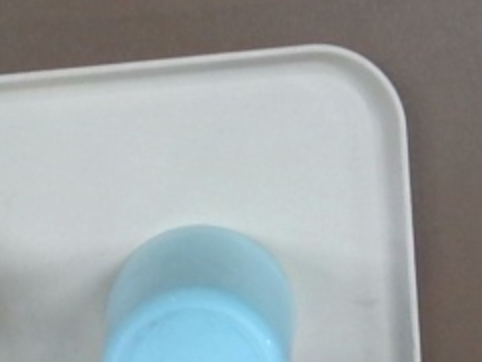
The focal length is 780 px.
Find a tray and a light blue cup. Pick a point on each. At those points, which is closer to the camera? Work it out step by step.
Tray: pixel (3, 193), depth ≈ 30.6 cm
Light blue cup: pixel (203, 299), depth ≈ 23.0 cm
Depths: 23.0 < 30.6
Closer to the camera: light blue cup
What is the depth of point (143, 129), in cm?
30.4
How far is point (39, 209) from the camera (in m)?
0.307
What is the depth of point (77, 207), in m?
0.307
